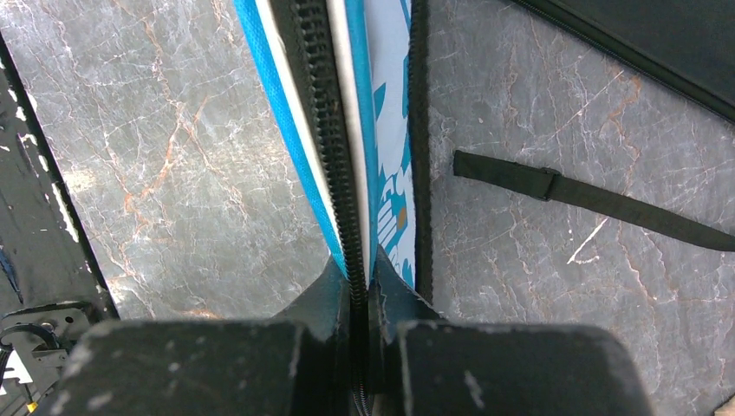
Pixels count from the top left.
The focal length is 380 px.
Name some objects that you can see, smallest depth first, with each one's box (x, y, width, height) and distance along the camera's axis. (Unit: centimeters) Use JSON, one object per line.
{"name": "black bag", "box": [453, 0, 282, 251], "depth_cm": 23.4}
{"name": "black strap", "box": [453, 151, 282, 100], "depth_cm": 27.1}

